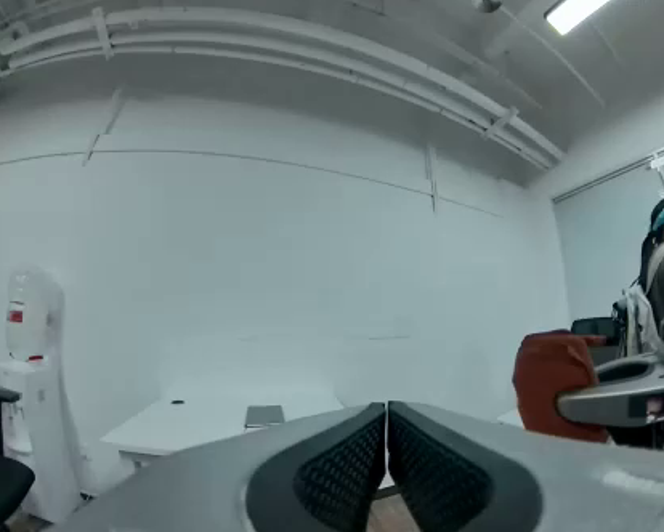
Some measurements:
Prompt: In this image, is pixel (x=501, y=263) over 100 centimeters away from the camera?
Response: Yes.

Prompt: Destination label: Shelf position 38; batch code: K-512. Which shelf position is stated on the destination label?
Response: The stated shelf position is 38.

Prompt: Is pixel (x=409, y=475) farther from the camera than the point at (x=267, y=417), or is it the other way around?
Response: The point at (x=267, y=417).

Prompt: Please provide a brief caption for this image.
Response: Wrist-camera view of a white-walled room

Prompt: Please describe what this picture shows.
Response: The picture shows a white-walled room with pipes along the ceiling, a water dispenser on the left, a white table with a grey rectangular item on it, a reddish-orange object on the right, and dark gripper fingers in the foreground.

